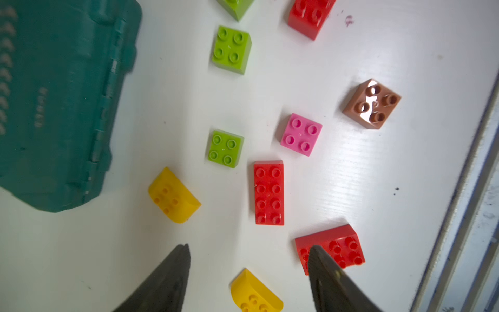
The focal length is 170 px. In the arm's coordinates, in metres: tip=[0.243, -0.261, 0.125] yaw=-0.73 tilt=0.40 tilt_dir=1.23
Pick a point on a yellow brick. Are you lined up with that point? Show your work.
Yellow brick: at (257, 293)
Where the gripper would land: (263, 196)
Offset right in the image ≈ -0.008 m
Offset up in the image ≈ -0.110 m
Image right, in the arm's axes = (cos(yaw), sin(yaw)) = (cos(-0.73), sin(-0.73)) = (0.745, -0.667)
Image up, in the arm's axes = (-sin(yaw), cos(yaw)) = (0.667, 0.745)
Move = offset right × image right + offset up × image up = -0.008 × (0.745, -0.667) + (-0.110) × (0.667, 0.745) = (-0.079, -0.077) m
New position = tip + move = (0.243, -0.261) + (-0.079, -0.077) = (0.164, -0.338) m
Distance to move = √((-0.079)² + (-0.077)²) = 0.110 m
Lined up (within 0.02 m)? 0.110 ≥ 0.02, so no
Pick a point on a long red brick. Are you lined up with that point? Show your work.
Long red brick: at (340, 247)
Where the gripper would land: (263, 196)
Offset right in the image ≈ 0.078 m
Offset up in the image ≈ -0.045 m
Image right, in the arm's axes = (cos(yaw), sin(yaw)) = (cos(-0.73), sin(-0.73)) = (0.745, -0.667)
Image up, in the arm's axes = (-sin(yaw), cos(yaw)) = (0.667, 0.745)
Move = offset right × image right + offset up × image up = 0.078 × (0.745, -0.667) + (-0.045) × (0.667, 0.745) = (0.028, -0.086) m
New position = tip + move = (0.243, -0.261) + (0.028, -0.086) = (0.271, -0.347) m
Distance to move = √(0.028² + (-0.086)²) = 0.090 m
Lined up (within 0.02 m)? 0.090 ≥ 0.02, so no
